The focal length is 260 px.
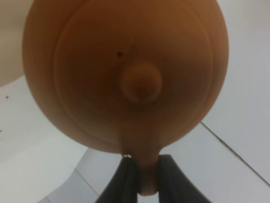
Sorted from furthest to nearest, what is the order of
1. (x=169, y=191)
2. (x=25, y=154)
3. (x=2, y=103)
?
(x=25, y=154), (x=2, y=103), (x=169, y=191)

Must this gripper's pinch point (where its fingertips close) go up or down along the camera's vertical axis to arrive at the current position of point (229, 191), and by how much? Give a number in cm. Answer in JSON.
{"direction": "down", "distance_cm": 13.6}

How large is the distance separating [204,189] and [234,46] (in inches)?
11.02

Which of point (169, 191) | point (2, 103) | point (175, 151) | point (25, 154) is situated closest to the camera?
point (169, 191)

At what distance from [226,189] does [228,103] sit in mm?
165

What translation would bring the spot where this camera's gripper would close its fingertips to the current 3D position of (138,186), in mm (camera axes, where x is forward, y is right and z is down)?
(-6, -2, 7)

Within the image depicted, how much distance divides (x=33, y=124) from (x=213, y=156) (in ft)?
1.07

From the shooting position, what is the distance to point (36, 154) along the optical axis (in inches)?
16.12

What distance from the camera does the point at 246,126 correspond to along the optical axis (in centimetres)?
43.7

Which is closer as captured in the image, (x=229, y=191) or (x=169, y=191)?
(x=169, y=191)

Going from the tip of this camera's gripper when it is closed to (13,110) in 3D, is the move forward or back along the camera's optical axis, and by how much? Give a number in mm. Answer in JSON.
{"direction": "forward", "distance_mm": 157}

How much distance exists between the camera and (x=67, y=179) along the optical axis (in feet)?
2.32

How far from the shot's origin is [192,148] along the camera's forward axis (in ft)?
1.67

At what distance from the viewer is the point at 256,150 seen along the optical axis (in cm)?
43.8

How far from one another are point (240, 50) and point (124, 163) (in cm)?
36.9

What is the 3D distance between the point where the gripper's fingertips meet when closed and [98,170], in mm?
577

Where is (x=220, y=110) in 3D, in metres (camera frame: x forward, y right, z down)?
(0.456, 0.148, 0.014)

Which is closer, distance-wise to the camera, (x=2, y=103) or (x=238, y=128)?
(x=2, y=103)

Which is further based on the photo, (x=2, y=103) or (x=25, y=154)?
(x=25, y=154)

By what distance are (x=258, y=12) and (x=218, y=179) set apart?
300 mm

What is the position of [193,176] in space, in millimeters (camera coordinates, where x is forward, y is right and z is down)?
(522, 117, 150)

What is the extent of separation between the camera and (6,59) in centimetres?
21.0

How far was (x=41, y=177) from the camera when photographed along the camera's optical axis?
20.34 inches

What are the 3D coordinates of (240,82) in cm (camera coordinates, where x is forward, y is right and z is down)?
(42.6, 17.1, -3.1)

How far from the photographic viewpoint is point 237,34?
0.41m

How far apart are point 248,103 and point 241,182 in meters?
0.15

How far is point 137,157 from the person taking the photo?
11.5 cm
